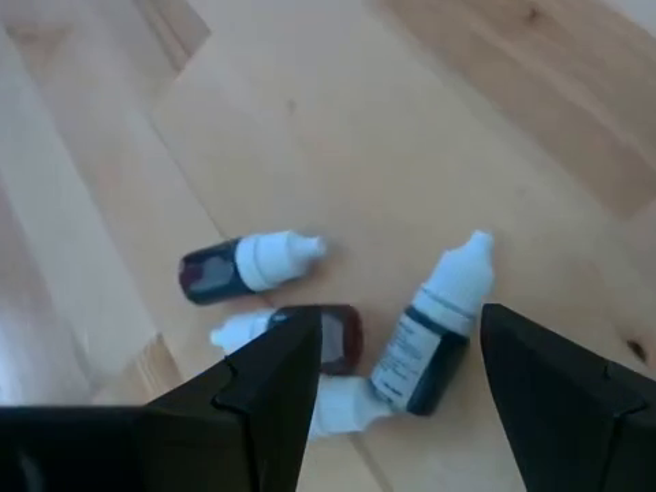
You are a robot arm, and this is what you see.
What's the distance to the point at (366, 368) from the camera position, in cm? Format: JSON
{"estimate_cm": 13.1}
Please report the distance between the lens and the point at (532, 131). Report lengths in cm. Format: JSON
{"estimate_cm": 11.8}
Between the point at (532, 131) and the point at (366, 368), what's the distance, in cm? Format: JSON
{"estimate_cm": 8.2}
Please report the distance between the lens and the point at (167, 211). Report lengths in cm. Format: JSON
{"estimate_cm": 17.8}
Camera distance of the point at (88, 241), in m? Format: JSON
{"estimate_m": 0.198}
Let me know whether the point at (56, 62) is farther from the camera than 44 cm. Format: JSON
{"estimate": false}
